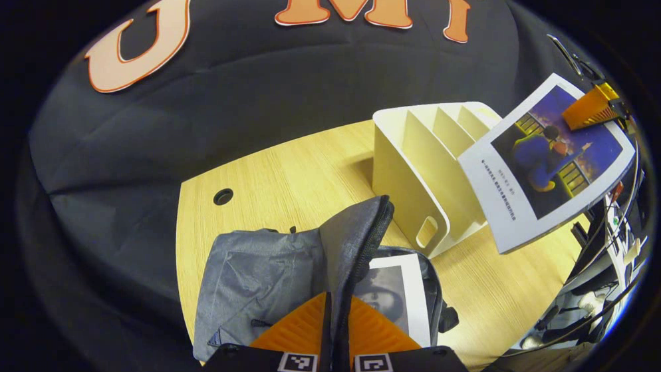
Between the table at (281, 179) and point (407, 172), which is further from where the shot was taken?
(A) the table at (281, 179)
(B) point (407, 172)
(A) the table at (281, 179)
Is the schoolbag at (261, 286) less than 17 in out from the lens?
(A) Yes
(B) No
(A) Yes
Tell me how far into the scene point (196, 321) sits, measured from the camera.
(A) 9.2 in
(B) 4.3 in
(A) 9.2 in
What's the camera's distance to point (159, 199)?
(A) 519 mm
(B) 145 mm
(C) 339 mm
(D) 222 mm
(A) 519 mm
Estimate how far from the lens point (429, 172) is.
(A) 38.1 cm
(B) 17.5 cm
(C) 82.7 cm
(A) 38.1 cm
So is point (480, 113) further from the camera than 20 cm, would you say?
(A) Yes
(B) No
(A) Yes
